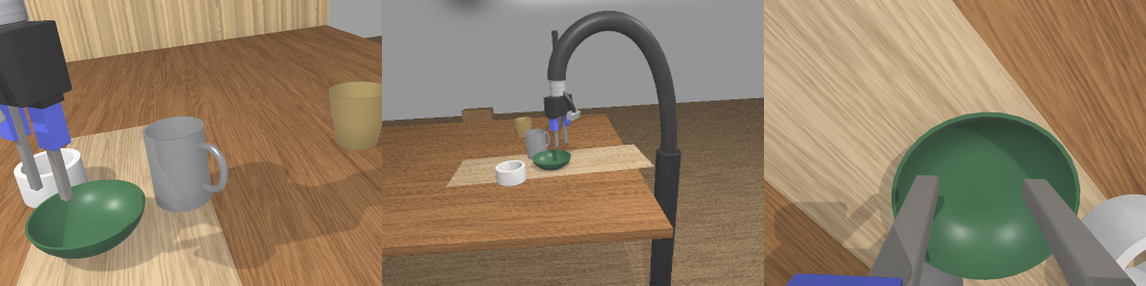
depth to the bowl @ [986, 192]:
0.197 metres.
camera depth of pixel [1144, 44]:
0.166 metres.
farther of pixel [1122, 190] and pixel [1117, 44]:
Pixel [1122, 190].
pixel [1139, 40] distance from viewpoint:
0.165 metres.
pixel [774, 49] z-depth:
0.173 metres.
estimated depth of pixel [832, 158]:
0.196 metres.
